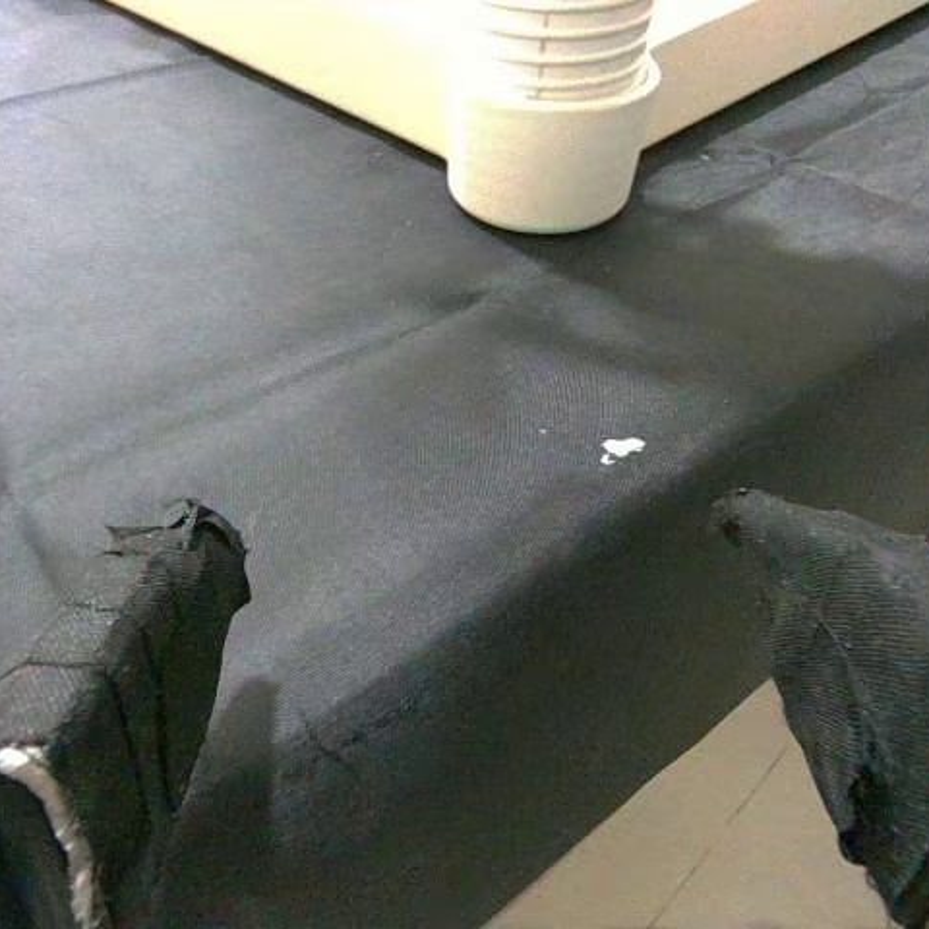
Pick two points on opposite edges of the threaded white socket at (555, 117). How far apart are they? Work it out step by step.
True size: about 5.4 cm
Endpoints: (451, 117), (647, 117)
Size in the image = 647 - 451 = 196 px
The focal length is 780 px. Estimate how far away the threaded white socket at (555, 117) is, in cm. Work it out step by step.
Depth = focal length * true size / size in the image = 780 * 5.4 / 196 = 21.5 cm
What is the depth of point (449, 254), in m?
0.227
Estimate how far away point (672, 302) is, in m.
0.211
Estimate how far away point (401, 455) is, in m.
0.172
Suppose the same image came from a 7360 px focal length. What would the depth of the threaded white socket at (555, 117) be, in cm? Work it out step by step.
Depth = focal length * true size / size in the image = 7360 * 5.4 / 196 = 202.8 cm
